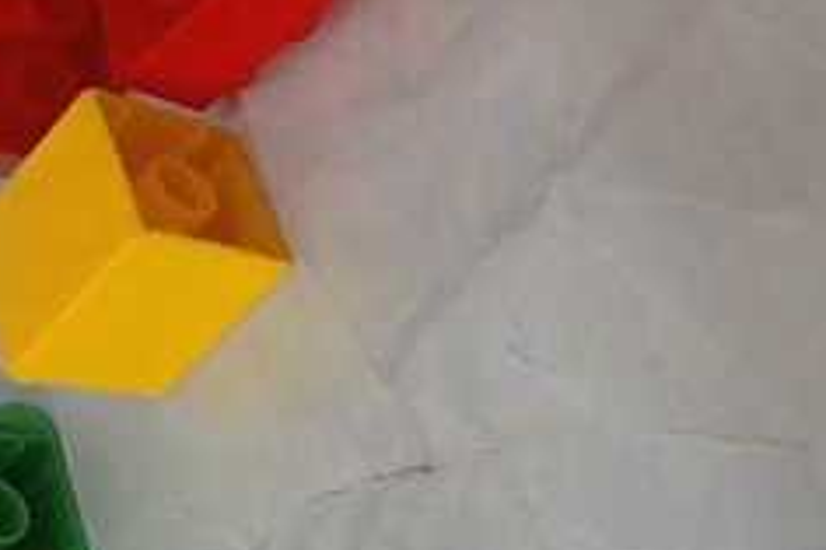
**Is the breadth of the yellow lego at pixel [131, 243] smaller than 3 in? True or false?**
true

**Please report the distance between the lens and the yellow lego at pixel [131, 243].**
Its depth is about 8.2 in.

